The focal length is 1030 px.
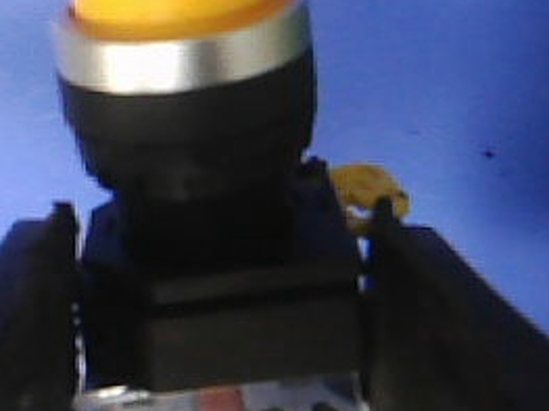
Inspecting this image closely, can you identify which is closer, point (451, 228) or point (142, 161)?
point (142, 161)

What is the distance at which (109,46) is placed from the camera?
99 millimetres

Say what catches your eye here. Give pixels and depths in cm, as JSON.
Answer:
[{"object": "button", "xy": [178, 86], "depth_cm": 9.9}]

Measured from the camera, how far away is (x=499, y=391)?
0.082 meters

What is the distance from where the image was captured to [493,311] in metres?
0.093

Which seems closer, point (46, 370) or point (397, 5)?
point (46, 370)

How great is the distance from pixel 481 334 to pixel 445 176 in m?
0.109

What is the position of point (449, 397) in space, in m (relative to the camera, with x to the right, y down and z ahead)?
(0.013, 0.014, 0.080)

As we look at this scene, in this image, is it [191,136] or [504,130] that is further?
[504,130]

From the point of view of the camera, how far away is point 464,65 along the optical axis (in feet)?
0.606

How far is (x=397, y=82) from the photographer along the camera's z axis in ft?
0.617

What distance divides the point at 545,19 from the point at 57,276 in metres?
0.111

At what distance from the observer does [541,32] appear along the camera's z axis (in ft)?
0.591

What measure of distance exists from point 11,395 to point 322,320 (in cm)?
3.7

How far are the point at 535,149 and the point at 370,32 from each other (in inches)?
1.45

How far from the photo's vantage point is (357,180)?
0.135m

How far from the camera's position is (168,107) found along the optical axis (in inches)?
3.94

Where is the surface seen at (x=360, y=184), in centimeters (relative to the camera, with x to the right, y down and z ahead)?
(1.1, -0.3, 13.4)
